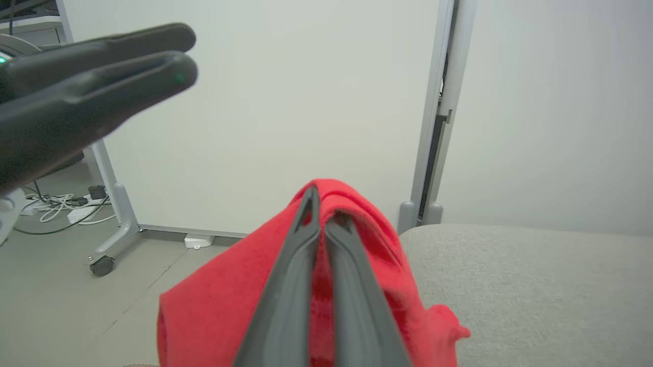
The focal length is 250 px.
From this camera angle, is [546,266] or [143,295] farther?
[143,295]

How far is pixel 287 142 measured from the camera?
2.269 ft

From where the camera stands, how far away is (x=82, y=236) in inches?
37.33

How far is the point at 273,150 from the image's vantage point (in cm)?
70.6

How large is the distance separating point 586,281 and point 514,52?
48.4 cm

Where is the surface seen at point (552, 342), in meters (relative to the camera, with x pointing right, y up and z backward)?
(0.213, -0.149, -0.217)

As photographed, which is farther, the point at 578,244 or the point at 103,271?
the point at 103,271

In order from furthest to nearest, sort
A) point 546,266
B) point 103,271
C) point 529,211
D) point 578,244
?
point 103,271 → point 529,211 → point 578,244 → point 546,266

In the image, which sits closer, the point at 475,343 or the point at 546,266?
the point at 475,343

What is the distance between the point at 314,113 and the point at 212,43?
30.2 centimetres

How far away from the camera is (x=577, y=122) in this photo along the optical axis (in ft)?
1.83

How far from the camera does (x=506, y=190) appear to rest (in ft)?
2.16

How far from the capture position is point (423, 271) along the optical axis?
338 mm

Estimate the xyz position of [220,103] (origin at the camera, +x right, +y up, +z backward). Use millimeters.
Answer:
(-279, 213, -670)

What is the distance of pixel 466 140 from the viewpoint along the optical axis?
0.62 metres

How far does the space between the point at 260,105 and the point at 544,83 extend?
67.6 centimetres

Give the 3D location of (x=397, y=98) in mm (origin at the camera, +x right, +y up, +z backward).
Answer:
(179, 206, -605)

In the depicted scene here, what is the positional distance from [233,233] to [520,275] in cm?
78.1

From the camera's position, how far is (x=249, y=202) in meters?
0.79

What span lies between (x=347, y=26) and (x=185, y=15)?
391mm

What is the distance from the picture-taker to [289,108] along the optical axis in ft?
2.13

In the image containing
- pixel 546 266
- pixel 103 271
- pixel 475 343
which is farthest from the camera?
pixel 103 271

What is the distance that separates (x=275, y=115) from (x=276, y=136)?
0.06 metres
